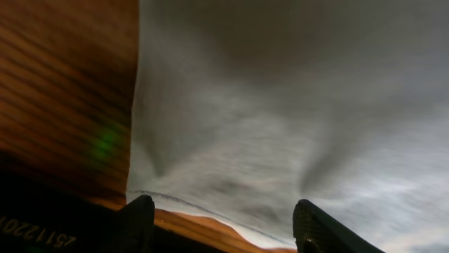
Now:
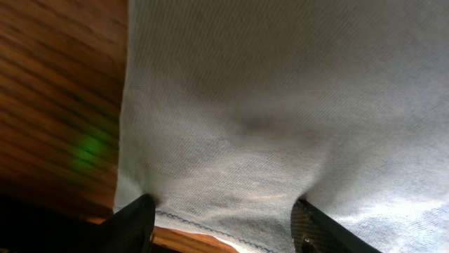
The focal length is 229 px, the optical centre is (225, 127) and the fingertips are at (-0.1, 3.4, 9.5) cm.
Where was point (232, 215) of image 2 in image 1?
[232, 200]
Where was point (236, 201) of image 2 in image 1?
[233, 186]
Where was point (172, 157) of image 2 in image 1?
[177, 143]
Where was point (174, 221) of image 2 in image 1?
[179, 205]
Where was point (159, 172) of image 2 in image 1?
[165, 158]
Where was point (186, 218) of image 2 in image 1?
[189, 201]
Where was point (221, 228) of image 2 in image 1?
[221, 211]
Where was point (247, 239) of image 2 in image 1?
[243, 223]
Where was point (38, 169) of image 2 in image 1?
[64, 157]
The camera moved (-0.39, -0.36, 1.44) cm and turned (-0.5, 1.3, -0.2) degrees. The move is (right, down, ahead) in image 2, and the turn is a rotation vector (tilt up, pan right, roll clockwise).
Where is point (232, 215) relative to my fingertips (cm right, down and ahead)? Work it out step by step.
In image 1: (232, 200)
Lens distortion: small
With the camera's turn undone = (232, 200) rotated by (0.5, -1.3, 0.2) degrees = (227, 198)
Parallax in y = 198 − 215 = -17 px
Pixels from centre = 198 − 127 = 71 px
Depth = (focal length × move down − pixels from centre × move ahead) ÷ parallax = (229 × (-0.36) − 71 × 1.44) ÷ (-17) = (-82.44 − 102.24) ÷ (-17) = -184.68 ÷ (-17) = 10.9 cm
Right of the camera = (x − centre x) × depth ÷ focal length = (232 − 225) × 10.9 ÷ 229 = 0.3 cm
Down from the camera = (y − centre y) × depth ÷ focal length = (215 − 127) × 10.9 ÷ 229 = 4.2 cm
Offset = (right, down, depth) − fingertips = (0.3, 4.2, 10.9) − (-0.1, 3.4, 9.5) = (0.4, 0.8, 1.4) cm
Between the fingers? maybe
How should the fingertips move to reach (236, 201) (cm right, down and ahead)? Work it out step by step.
In image 1: (233, 186)
Lens distortion: small
With the camera's turn undone = (233, 186) rotated by (0.5, -1.3, 0.2) degrees = (228, 184)
Parallax in y = 184 − 201 = -17 px
Pixels from centre = 184 − 127 = 57 px
Depth = (focal length × move down − pixels from centre × move ahead) ÷ parallax = (229 × (-0.36) − 57 × 1.44) ÷ (-17) = (-82.44 − 82.08) ÷ (-17) = -164.52 ÷ (-17) = 9.7 cm
Right of the camera = (x − centre x) × depth ÷ focal length = (236 − 225) × 9.7 ÷ 229 = 0.5 cm
Down from the camera = (y − centre y) × depth ÷ focal length = (201 − 127) × 9.7 ÷ 229 = 3.1 cm
Offset = (right, down, depth) − fingertips = (0.5, 3.1, 9.7) − (-0.1, 3.4, 9.5) = (0.6, -0.3, 0.2) cm
Between the fingers? yes
